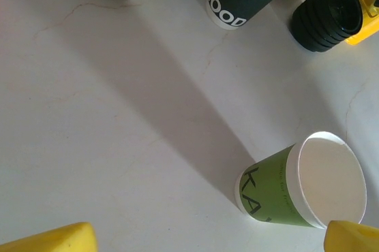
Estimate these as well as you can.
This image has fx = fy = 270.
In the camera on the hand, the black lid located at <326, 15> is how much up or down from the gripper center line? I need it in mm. up: 63 mm
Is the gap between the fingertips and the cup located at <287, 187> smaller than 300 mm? yes
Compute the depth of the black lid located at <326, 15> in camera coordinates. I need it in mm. approximately 394 mm
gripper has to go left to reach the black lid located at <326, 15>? no
